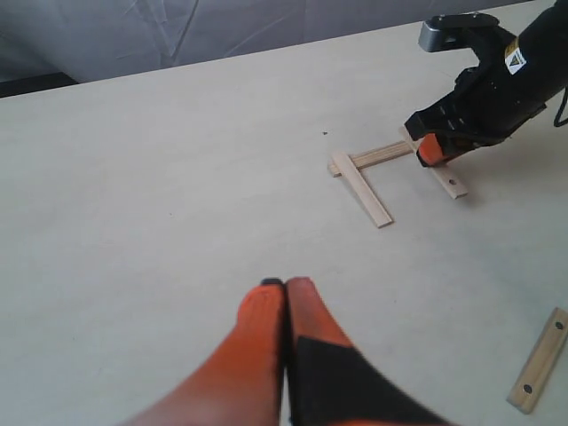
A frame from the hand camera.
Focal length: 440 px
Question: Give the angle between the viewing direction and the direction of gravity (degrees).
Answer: 36

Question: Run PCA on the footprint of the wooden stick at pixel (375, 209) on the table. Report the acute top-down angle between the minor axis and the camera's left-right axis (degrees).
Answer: 27

